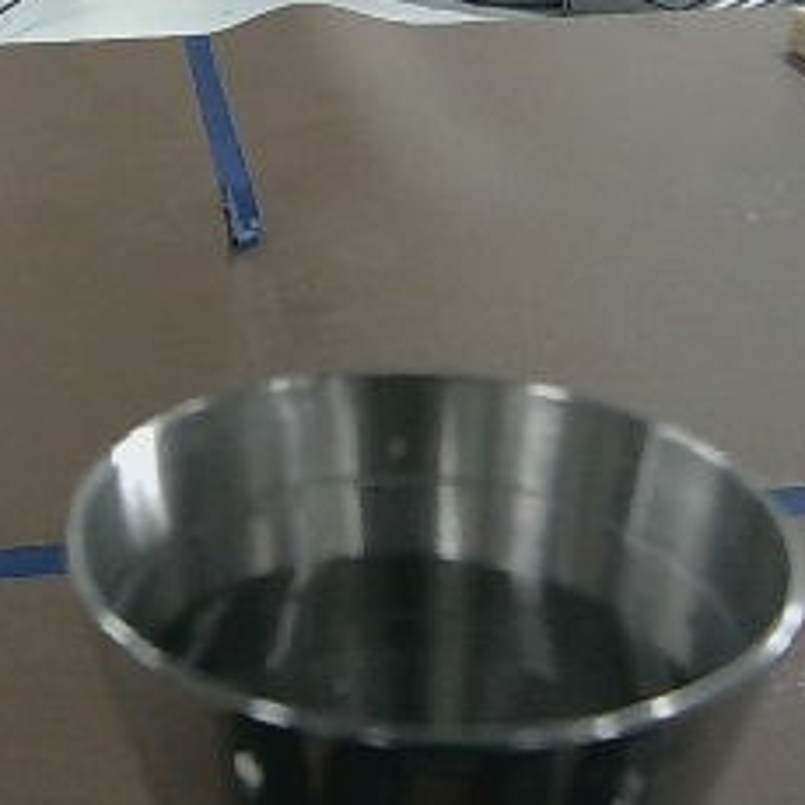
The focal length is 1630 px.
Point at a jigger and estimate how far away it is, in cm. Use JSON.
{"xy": [442, 628], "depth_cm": 22.3}
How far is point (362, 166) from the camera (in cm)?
53.9
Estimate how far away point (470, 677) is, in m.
0.218
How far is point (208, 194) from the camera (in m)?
0.518
